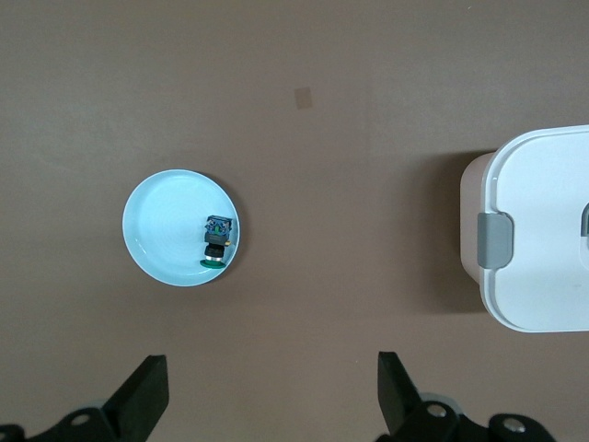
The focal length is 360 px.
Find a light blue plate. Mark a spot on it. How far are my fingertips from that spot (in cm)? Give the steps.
Where the fingertips would meet: at (275, 359), depth ≈ 16.4 cm
Light blue plate: at (168, 207), depth ≈ 56.7 cm
Forward = object depth − fingertip depth = 56.7 − 16.4 = 40.3 cm
Right of the fingertips ≈ -19.4 cm
Down from the fingertips ≈ -9.0 cm
Distance = √(forward² + right² + down²) = √(40.3² + (-19.4)² + (-9.0)²) = 45.6 cm
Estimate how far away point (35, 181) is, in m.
0.571
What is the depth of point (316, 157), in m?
0.546
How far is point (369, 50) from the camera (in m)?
0.517
